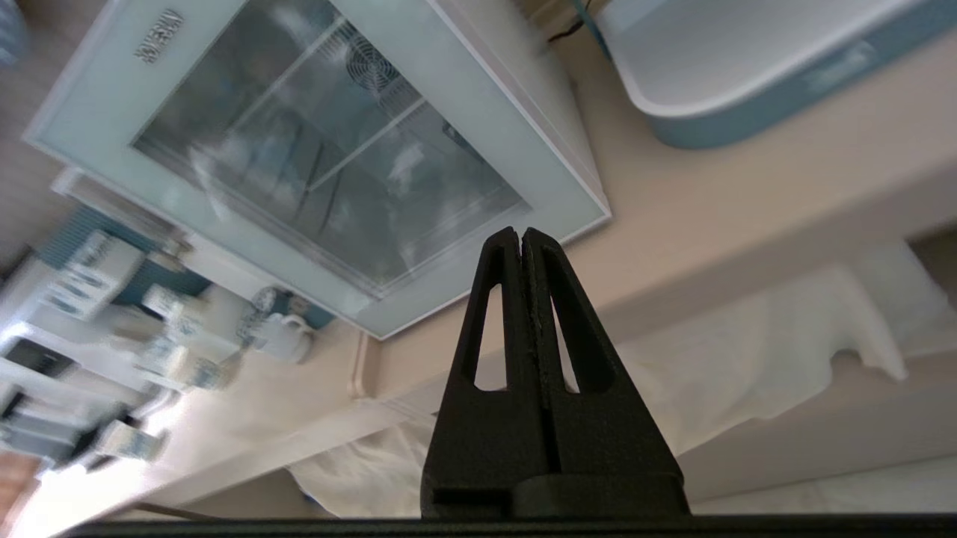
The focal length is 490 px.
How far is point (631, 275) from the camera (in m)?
0.505
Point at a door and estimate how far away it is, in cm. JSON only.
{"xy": [478, 143], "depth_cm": 48.3}
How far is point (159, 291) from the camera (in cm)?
106.9
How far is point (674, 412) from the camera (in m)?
0.845
